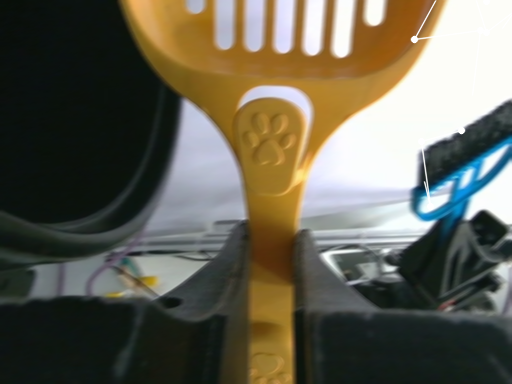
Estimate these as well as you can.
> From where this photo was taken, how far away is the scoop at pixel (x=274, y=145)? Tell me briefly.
Approximately 0.109 m.
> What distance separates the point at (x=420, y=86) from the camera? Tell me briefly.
Approximately 0.602 m.
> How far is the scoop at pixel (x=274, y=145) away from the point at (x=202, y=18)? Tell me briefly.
0.051 m
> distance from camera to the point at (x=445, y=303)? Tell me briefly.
Estimated at 0.328 m.
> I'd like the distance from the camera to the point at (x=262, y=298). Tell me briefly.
Approximately 0.142 m.
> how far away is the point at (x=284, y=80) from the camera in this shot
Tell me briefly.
Approximately 0.113 m.
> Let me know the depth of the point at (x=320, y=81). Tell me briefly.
It's roughly 0.112 m from the lens.
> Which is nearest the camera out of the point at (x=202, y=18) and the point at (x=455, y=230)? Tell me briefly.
The point at (x=202, y=18), I think.
